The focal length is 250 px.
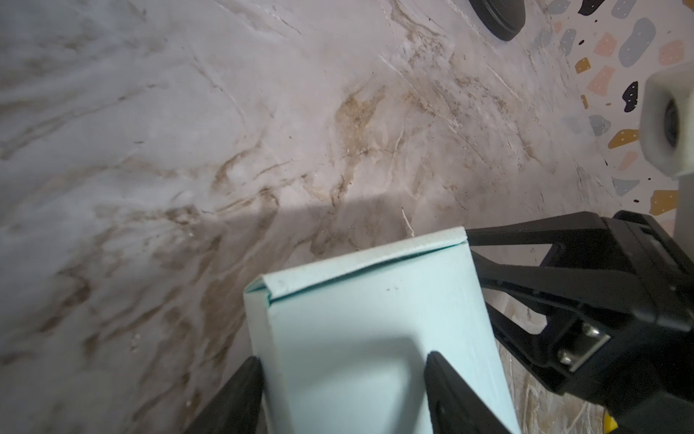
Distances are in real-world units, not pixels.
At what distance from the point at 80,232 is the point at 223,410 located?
0.08 meters

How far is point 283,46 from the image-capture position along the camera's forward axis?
14.7cm

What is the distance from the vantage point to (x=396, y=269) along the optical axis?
0.10 meters

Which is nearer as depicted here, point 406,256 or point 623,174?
point 406,256

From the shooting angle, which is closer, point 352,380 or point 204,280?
point 352,380

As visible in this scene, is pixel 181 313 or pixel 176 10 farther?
pixel 176 10

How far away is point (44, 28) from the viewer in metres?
0.09

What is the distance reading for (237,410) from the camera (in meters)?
0.07

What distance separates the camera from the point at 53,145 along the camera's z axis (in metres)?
0.09

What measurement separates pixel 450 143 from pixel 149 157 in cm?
20.1

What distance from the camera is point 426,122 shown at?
20.0 centimetres

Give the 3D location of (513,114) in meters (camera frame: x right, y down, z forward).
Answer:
(0.186, -0.106, 0.286)

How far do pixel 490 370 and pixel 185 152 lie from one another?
163mm

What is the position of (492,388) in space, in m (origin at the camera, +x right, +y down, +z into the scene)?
(0.066, 0.073, 0.111)

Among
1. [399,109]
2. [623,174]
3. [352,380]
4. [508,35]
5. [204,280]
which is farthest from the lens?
[623,174]

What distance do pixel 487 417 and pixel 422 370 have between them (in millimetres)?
33

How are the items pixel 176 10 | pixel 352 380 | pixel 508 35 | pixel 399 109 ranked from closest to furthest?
1. pixel 352 380
2. pixel 176 10
3. pixel 399 109
4. pixel 508 35

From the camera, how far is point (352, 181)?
0.15 m

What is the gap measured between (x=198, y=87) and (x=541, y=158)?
1.142ft

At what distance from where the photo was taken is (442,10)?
25.5 cm

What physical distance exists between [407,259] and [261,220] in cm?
6.8

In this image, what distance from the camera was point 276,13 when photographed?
0.15m

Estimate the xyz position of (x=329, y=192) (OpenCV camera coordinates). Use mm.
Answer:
(-10, -12, 139)
